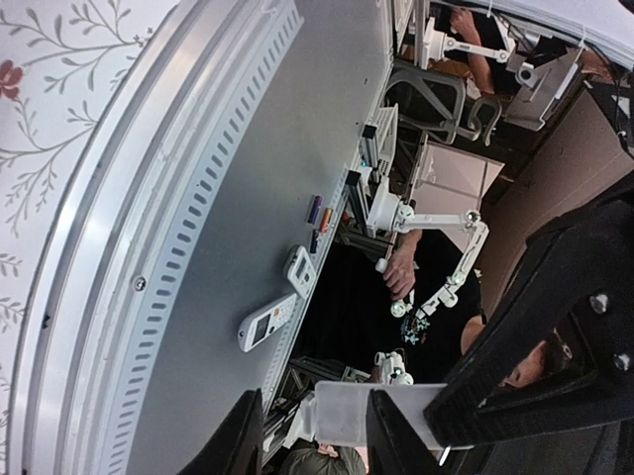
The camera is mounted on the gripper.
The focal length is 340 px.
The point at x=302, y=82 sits 35.0 cm from the camera.
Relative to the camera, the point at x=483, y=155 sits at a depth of 353.0 cm.
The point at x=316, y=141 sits 44.2 cm from the camera.
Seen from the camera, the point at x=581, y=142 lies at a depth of 255.2 cm.
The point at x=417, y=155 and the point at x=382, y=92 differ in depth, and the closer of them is the point at x=382, y=92.
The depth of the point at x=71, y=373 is 16.3 cm.
